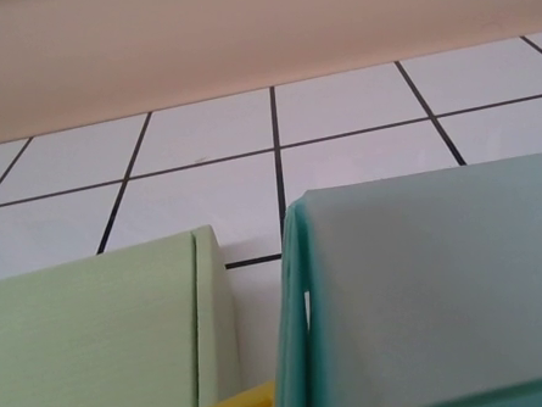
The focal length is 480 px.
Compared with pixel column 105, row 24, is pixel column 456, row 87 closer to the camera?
Yes.

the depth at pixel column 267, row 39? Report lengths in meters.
Approximately 0.403 meters.

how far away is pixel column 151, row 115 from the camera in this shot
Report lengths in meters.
Approximately 0.395 meters.

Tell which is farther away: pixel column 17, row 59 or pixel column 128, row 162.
Pixel column 17, row 59, by depth.

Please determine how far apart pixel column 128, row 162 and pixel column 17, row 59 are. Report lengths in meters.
About 0.158 meters apart.

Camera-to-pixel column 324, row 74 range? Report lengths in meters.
Roughly 0.387 meters from the viewpoint.

